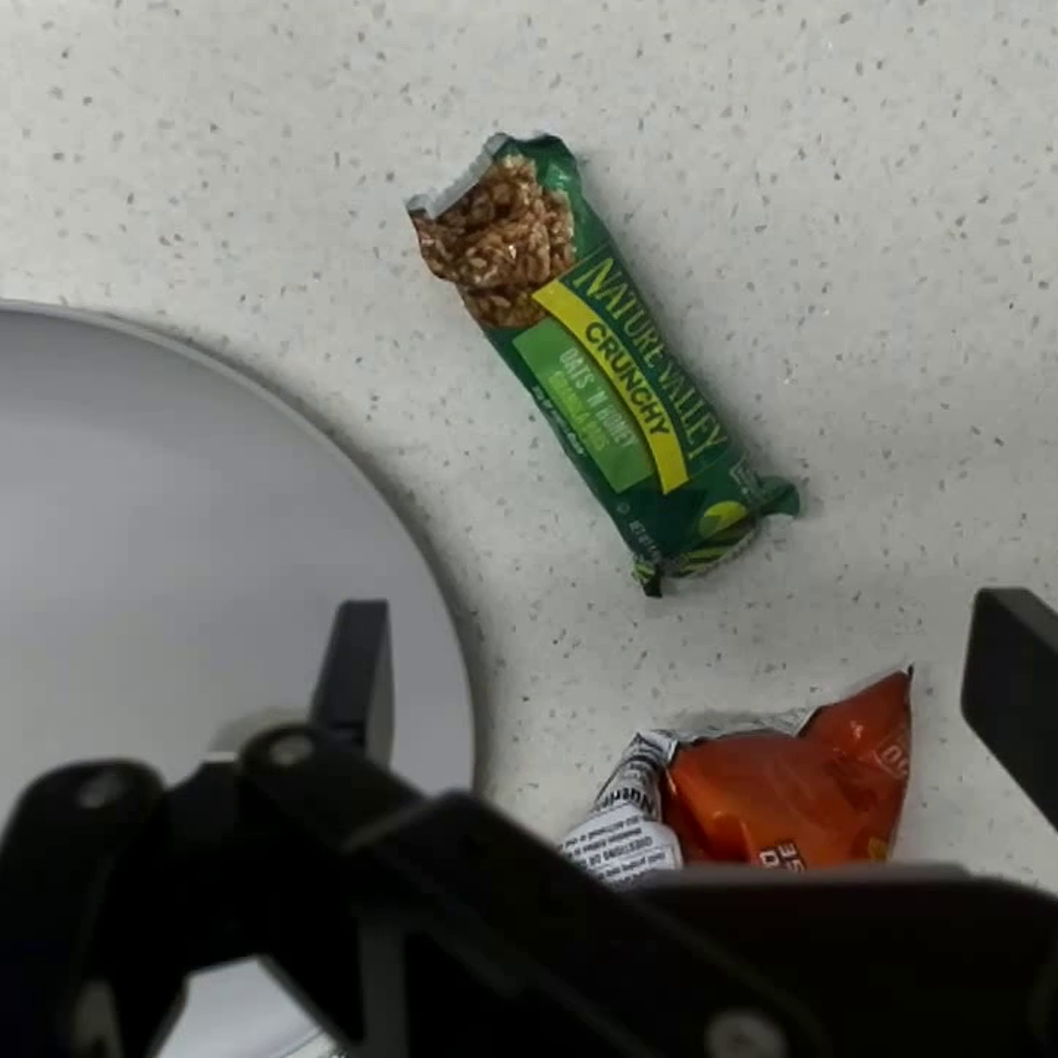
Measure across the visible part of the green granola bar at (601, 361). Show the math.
True size ≈ 13.1 cm
Endpoints: (473, 170), (729, 553)
Size in pixels = √((729 − 473)² + (553 − 170)²) = 461 px
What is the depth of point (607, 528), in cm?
32.3
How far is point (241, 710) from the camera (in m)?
0.330
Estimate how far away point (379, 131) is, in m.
0.286
